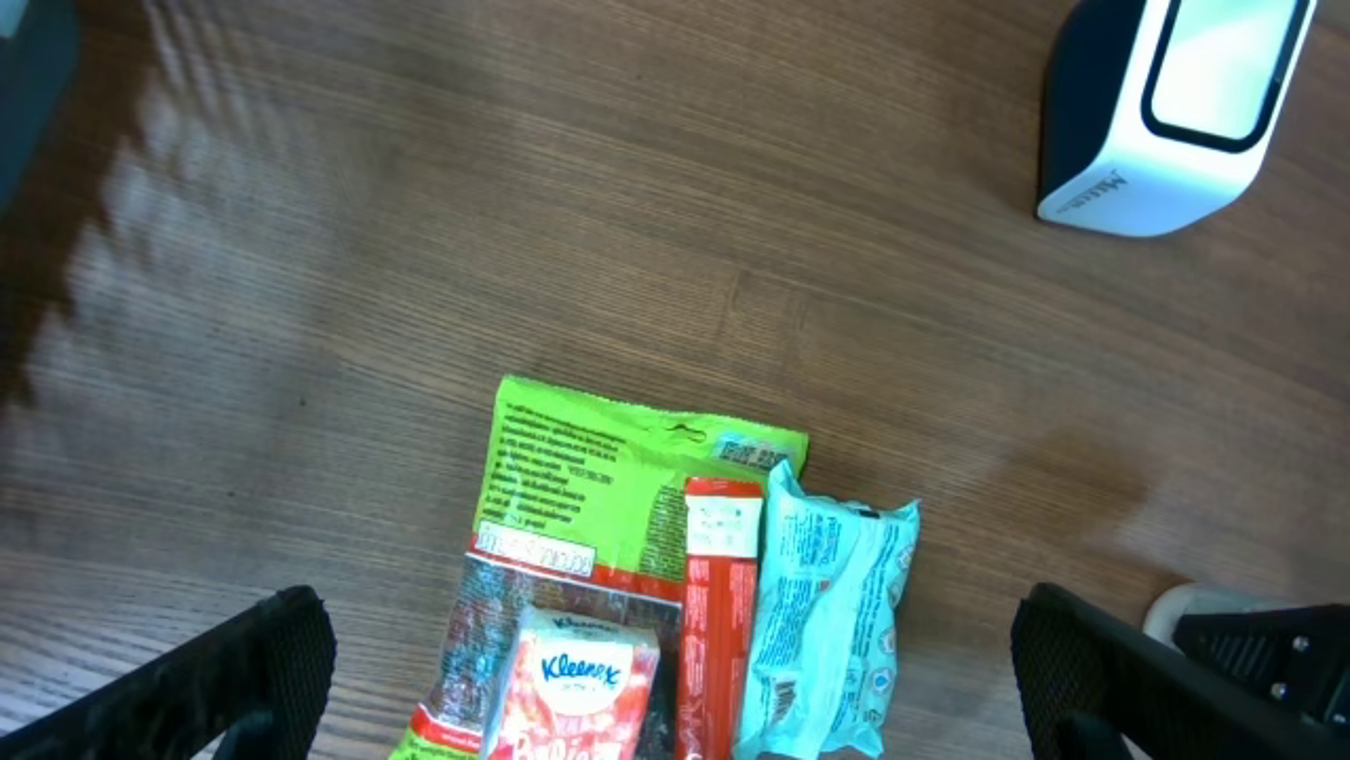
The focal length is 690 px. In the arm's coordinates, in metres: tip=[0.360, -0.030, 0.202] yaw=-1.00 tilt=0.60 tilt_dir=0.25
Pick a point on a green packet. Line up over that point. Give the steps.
Green packet: at (593, 457)
Going straight down, the gripper lands at: (573, 513)
Gap right in the picture ≈ 0.008 m
Gap up in the picture ≈ 0.023 m
Picture right, in the arm's axes = (cos(yaw), sin(yaw)) = (cos(-1.00), sin(-1.00)) = (0.540, -0.841)
Picture up, in the arm's axes = (-sin(yaw), cos(yaw)) = (0.841, 0.540)
Move = gap right · picture right + gap up · picture up = 0.008 · (0.540, -0.841) + 0.023 · (0.841, 0.540) = (0.024, 0.006) m
Target = tip + move = (0.360, -0.030) + (0.024, 0.006) = (0.384, -0.024) m
Length of the move = √(0.024² + 0.006²) = 0.025 m
Lined up before the move (within 0.02 m)? 0.025 ≥ 0.02, so no
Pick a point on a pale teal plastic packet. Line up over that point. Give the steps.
Pale teal plastic packet: at (836, 545)
Going straight down, the gripper lands at: (573, 513)
Gap right in the picture ≈ 0.109 m
Gap up in the picture ≈ -0.013 m
Picture right, in the arm's axes = (cos(yaw), sin(yaw)) = (cos(-1.00), sin(-1.00)) = (0.540, -0.841)
Picture up, in the arm's axes = (-sin(yaw), cos(yaw)) = (0.841, 0.540)
Move = gap right · picture right + gap up · picture up = 0.109 · (0.540, -0.841) + (-0.013) · (0.841, 0.540) = (0.048, -0.099) m
Target = tip + move = (0.360, -0.030) + (0.048, -0.099) = (0.408, -0.129) m
Length of the move = √(0.048² + (-0.099)²) = 0.110 m
Lined up before the move (within 0.02 m)? 0.110 ≥ 0.02, so no
